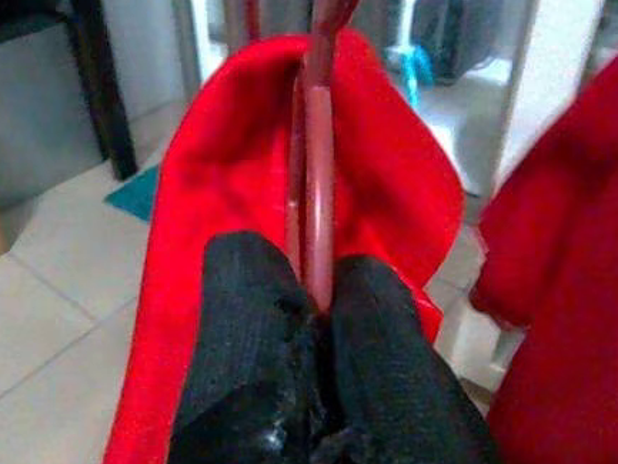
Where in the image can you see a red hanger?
(311, 159)

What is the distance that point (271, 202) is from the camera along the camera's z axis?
0.140 m

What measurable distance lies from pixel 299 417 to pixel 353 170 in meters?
0.083

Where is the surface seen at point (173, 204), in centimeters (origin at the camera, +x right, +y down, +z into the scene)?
(-3.3, -0.7, 13.7)

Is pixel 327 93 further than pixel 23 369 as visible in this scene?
No

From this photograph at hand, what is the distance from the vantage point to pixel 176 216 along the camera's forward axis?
5.38 inches

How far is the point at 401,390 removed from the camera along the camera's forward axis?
0.211 ft

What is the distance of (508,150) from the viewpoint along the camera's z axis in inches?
28.61

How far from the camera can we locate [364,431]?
0.201 ft

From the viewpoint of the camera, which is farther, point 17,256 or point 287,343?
point 17,256

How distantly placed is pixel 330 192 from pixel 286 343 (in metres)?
0.036

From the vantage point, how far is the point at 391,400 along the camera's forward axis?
63 mm

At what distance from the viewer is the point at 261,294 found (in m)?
0.074

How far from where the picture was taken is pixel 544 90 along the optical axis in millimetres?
668

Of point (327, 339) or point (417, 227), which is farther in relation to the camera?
point (417, 227)

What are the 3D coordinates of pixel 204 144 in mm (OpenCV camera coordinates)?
(-25, -21, 138)

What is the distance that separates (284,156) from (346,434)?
87 millimetres
